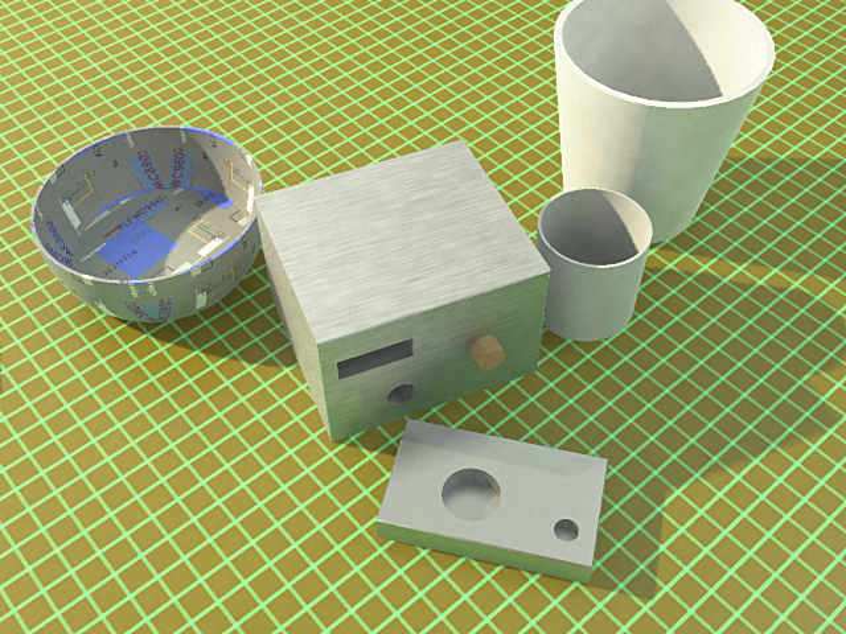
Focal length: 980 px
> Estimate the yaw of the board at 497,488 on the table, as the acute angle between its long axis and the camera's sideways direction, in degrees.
14
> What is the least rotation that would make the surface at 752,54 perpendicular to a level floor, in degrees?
9
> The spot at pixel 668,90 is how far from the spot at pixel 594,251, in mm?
84
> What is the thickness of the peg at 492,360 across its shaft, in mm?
10
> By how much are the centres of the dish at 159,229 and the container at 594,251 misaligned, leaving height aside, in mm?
176
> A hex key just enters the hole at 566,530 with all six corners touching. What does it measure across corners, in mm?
8
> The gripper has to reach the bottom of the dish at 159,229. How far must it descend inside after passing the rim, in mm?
30
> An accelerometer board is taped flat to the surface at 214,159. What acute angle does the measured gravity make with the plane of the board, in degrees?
8
